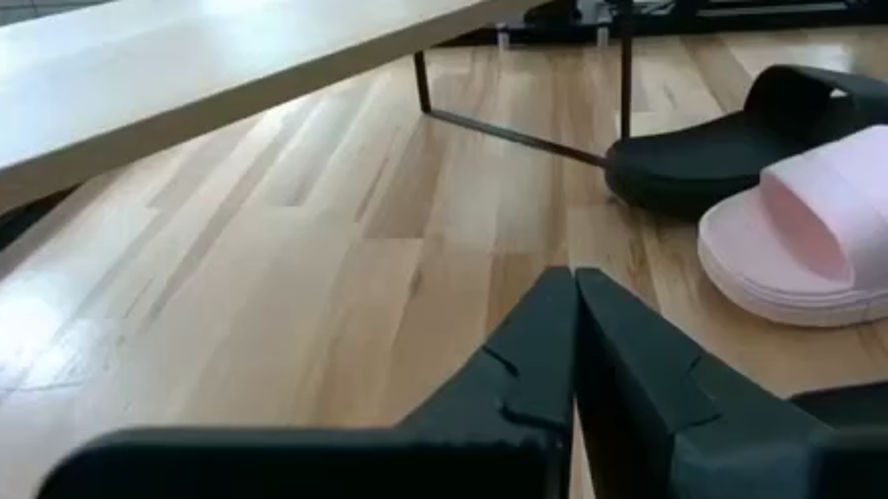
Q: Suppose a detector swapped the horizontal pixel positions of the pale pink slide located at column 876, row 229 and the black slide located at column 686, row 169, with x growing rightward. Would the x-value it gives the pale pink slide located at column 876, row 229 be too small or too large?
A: too small
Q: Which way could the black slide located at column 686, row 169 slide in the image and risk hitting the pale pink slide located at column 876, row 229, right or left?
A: right
